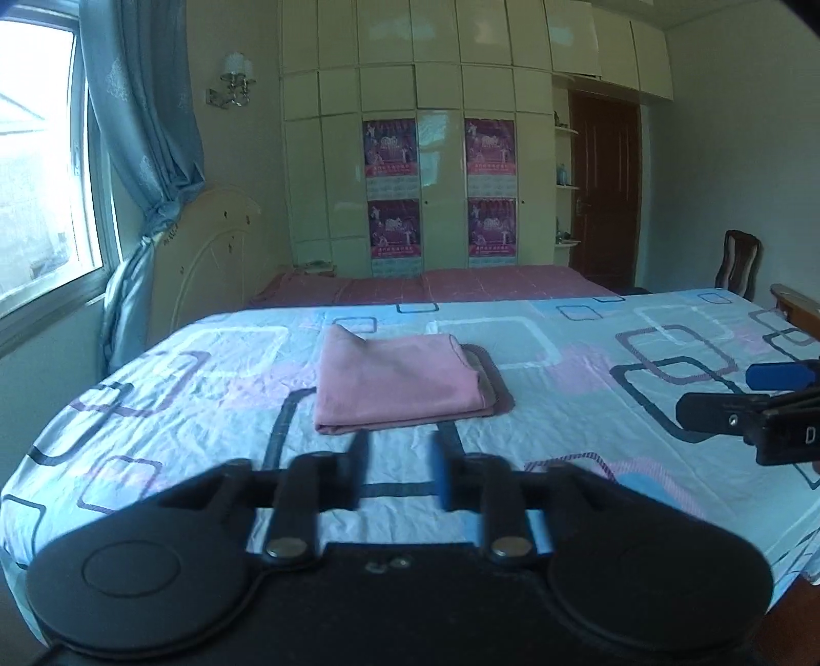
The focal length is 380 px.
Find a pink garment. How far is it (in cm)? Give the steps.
Position in the image: (403, 379)
Endpoints: (317, 378), (510, 394)
Span in pixels = √((510 − 317)² + (394 − 378)²) = 194 px
Physical span ≈ 29.9 cm
Distance from the camera = focal length × physical span / span in pixels = 380 × 29.9 / 194 = 58.6 cm
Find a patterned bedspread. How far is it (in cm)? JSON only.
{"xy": [590, 379], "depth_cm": 59.4}
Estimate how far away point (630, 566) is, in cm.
4.9
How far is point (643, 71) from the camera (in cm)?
214.3
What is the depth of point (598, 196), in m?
3.068
